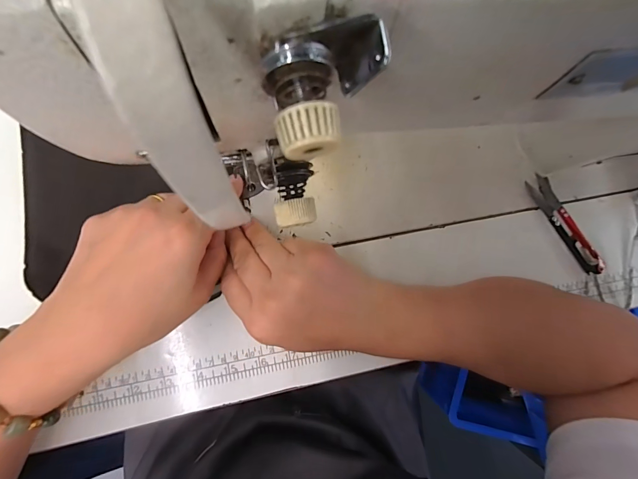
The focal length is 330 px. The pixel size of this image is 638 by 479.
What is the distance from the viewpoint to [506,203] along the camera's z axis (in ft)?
1.007

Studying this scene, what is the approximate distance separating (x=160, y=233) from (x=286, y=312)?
0.299 ft

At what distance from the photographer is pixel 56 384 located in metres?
0.181

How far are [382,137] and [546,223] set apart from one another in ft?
0.561

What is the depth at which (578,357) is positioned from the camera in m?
0.246

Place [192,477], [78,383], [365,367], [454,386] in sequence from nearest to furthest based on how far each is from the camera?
[78,383]
[365,367]
[192,477]
[454,386]

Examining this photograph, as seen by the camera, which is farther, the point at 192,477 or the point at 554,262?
the point at 192,477

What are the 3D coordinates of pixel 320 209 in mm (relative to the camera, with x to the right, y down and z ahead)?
(1, -26, 289)

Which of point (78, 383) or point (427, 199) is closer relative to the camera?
point (78, 383)

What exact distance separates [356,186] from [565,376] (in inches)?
8.63

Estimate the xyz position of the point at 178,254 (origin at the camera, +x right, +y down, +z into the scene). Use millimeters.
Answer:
(-86, 9, 202)

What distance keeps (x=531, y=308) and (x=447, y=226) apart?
9.3 cm

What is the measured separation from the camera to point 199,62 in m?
0.081

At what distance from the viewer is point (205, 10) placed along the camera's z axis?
69 millimetres

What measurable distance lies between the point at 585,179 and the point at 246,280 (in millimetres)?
326

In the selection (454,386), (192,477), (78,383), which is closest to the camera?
(78,383)

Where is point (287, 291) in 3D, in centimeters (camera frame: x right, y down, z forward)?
(-2.0, 3.3, 20.9)

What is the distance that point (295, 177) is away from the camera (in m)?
0.161

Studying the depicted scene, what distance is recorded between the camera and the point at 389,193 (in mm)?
299

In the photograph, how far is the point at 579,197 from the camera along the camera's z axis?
31.3 cm

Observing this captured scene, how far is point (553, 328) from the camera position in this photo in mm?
251

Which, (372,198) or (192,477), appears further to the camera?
(192,477)

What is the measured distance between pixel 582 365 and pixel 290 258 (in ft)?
0.755
